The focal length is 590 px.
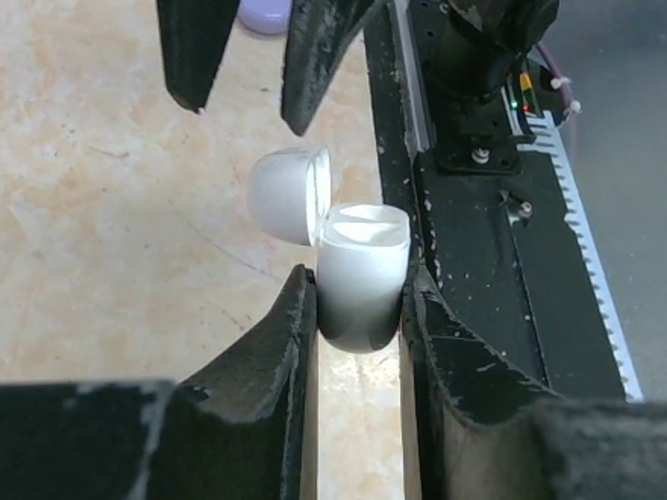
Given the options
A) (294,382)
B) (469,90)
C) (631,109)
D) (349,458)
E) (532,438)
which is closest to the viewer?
(532,438)

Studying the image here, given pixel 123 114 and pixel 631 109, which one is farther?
pixel 631 109

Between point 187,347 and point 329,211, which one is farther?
point 187,347

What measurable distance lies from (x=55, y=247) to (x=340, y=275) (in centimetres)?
29.1

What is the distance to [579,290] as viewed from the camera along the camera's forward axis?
0.410 metres

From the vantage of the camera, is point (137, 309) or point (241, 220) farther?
point (241, 220)

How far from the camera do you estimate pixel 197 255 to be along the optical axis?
1.238 feet

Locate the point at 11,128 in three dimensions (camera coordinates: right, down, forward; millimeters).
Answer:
(-214, -82, 397)

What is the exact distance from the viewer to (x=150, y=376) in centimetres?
33.6

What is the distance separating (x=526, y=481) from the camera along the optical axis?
0.041 metres

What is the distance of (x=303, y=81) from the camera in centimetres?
12.7

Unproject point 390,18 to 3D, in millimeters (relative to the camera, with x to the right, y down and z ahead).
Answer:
(53, -216, 537)

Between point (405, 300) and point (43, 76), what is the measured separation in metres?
0.397

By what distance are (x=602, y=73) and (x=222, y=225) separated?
392mm

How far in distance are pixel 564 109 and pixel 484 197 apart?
0.141 metres

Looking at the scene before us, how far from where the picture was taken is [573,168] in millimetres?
470

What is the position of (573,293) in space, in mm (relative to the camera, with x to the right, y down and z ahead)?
(167, 30, 407)

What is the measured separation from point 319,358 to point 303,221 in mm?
34

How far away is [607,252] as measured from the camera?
43.2 centimetres

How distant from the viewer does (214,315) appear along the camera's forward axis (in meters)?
0.359

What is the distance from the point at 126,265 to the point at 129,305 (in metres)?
0.026

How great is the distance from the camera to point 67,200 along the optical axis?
379mm

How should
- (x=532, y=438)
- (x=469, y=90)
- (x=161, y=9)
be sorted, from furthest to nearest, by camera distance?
1. (x=469, y=90)
2. (x=161, y=9)
3. (x=532, y=438)
